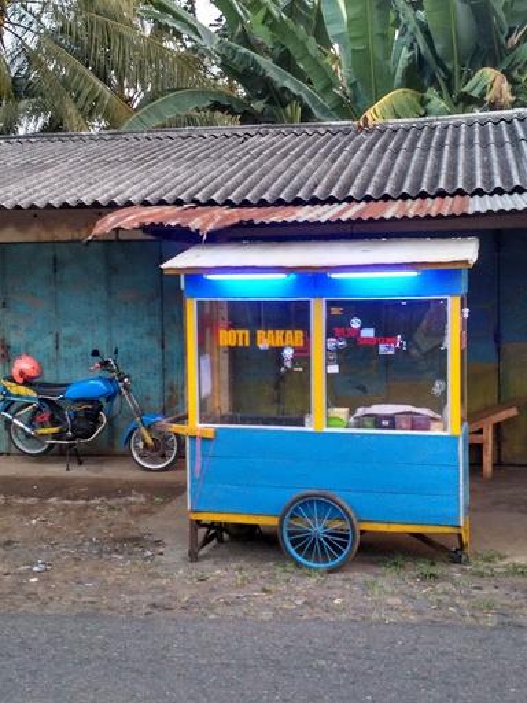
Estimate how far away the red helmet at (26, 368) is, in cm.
890.6
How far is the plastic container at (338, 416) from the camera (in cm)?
574.6
